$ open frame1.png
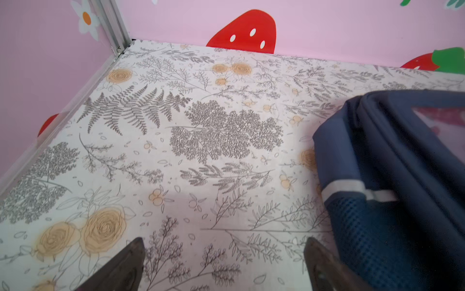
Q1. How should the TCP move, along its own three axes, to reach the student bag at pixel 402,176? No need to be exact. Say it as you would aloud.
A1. Right fourteen centimetres, up one centimetre and forward five centimetres

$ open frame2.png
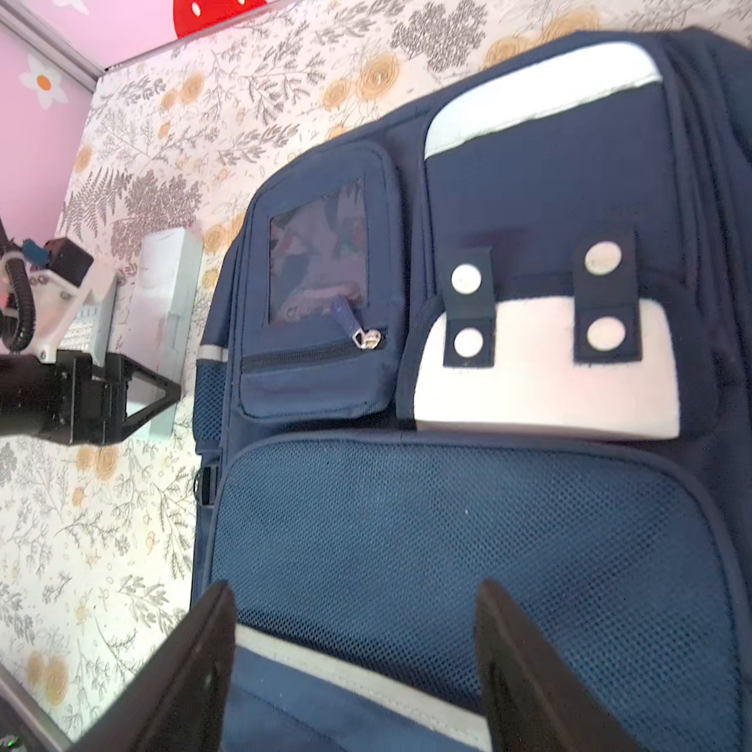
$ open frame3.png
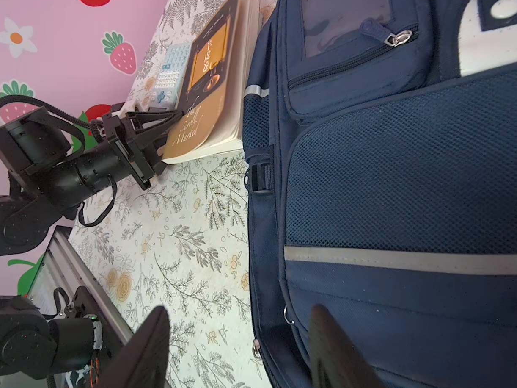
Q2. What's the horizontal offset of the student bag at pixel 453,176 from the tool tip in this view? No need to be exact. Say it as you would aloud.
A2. Right twelve centimetres

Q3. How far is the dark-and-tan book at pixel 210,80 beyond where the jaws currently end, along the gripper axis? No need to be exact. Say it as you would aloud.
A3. Thirty-one centimetres

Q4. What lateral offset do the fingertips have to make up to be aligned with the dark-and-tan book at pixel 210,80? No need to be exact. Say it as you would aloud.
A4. Left three centimetres

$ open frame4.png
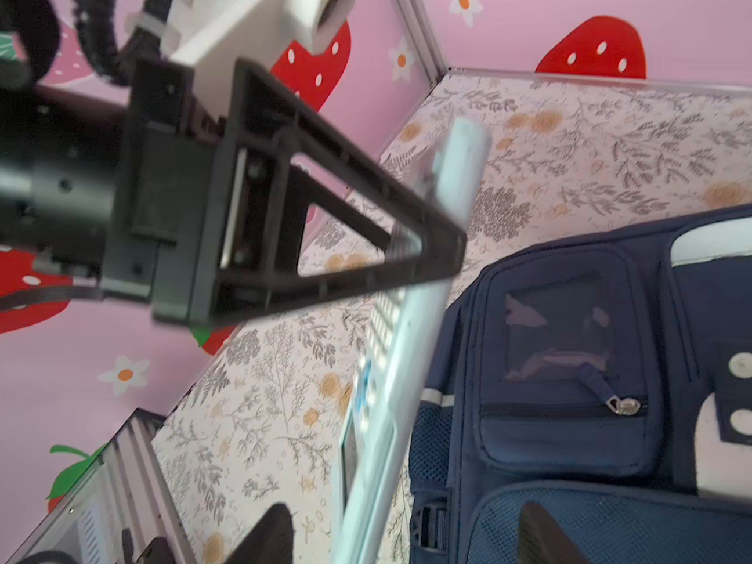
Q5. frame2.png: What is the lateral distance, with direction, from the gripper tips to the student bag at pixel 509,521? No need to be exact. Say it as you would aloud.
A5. Right seven centimetres

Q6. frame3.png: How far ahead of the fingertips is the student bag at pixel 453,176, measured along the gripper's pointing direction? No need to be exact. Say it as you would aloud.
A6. Seven centimetres

